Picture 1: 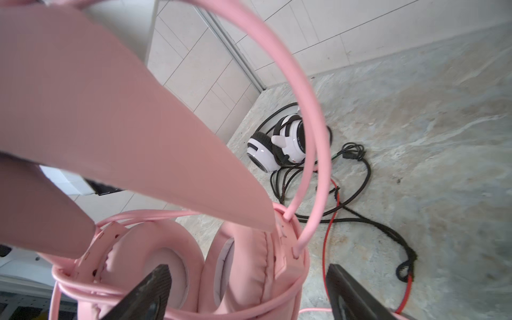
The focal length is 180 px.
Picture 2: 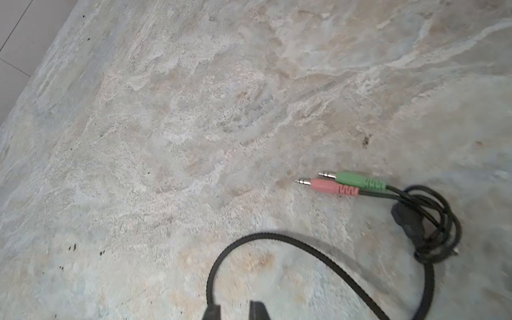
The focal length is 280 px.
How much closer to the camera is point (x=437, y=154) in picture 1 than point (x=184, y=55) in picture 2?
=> 0.091 metres
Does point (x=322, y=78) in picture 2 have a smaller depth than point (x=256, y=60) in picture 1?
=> Yes
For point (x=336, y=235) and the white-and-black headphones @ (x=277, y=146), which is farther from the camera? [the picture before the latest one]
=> The white-and-black headphones @ (x=277, y=146)
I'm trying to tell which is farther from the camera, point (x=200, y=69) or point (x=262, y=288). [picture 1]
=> Point (x=200, y=69)
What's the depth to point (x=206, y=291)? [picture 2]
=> 0.230 metres
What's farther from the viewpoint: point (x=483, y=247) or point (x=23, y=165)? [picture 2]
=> Point (x=23, y=165)
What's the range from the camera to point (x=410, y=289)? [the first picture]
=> 0.202 metres
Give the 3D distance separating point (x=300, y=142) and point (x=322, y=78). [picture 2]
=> 0.059 metres
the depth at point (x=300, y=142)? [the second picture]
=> 0.242 metres
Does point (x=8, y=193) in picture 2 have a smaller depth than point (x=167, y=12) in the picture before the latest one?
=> Yes
